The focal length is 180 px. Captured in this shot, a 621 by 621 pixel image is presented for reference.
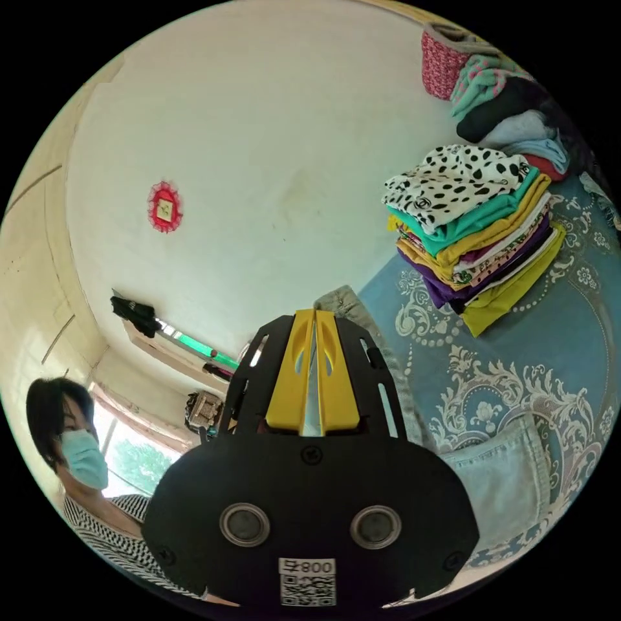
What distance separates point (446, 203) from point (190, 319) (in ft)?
4.983

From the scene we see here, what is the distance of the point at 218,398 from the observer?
221.5 cm

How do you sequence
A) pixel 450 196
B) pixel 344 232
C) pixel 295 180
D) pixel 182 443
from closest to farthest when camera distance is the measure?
1. pixel 450 196
2. pixel 295 180
3. pixel 344 232
4. pixel 182 443

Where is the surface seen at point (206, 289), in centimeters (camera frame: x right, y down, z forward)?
(-64.2, -15.0, 97.1)

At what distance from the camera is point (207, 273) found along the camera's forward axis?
0.894 meters

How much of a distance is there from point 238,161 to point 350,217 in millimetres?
504

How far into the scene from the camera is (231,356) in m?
1.454

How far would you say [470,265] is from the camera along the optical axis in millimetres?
230

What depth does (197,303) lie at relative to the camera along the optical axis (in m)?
1.058

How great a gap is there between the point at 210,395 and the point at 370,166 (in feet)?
9.480

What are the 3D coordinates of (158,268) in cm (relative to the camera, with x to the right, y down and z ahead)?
(-97.9, -29.4, 88.0)

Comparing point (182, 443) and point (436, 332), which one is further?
point (182, 443)

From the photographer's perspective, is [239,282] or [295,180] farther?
[239,282]

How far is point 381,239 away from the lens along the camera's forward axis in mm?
698

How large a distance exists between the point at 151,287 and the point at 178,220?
64.8 centimetres

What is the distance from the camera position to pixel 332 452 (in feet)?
0.149

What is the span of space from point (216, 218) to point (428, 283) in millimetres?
851

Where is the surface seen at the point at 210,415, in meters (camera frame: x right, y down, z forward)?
(-1.380, 1.358, 1.988)

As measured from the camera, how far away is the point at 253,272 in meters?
0.870

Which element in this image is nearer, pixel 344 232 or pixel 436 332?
pixel 436 332

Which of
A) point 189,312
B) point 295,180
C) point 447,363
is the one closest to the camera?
point 447,363

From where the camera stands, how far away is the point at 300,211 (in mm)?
656

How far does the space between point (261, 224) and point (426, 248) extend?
25.93 inches
